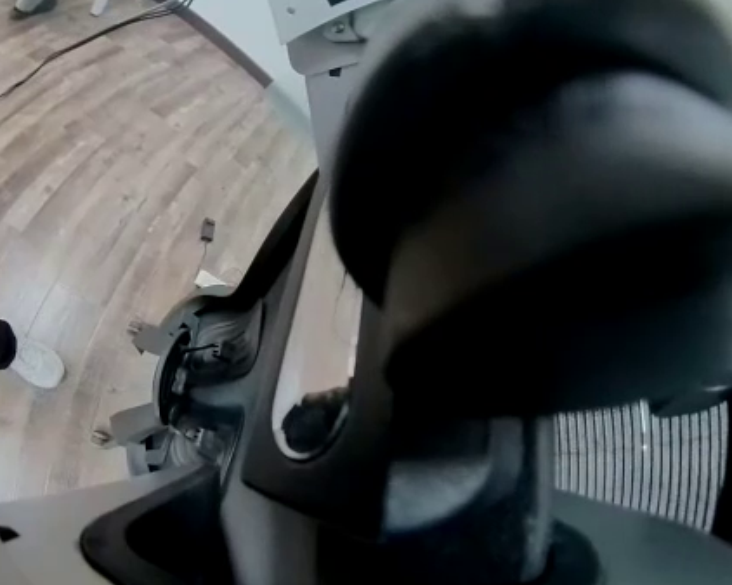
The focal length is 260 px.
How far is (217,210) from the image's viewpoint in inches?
43.05

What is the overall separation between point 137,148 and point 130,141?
4.7 centimetres

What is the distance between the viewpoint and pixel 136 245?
2.445 ft

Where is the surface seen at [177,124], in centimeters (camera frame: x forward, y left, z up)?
(102.5, 87.2, 88.4)

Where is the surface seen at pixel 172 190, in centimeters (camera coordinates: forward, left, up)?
(92.7, 79.1, 47.4)

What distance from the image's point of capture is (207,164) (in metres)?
1.116

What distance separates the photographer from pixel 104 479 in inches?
16.52

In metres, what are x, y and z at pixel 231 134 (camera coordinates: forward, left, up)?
(1.313, 0.721, 0.936)

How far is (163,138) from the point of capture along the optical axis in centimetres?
94.5

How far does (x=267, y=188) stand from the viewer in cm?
141.6

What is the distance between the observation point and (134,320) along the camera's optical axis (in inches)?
26.60

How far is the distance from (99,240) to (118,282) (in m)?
0.171

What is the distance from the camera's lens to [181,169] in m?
0.985

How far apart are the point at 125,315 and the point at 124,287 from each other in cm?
9.9

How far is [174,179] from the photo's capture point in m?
0.945

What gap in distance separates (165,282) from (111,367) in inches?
14.31
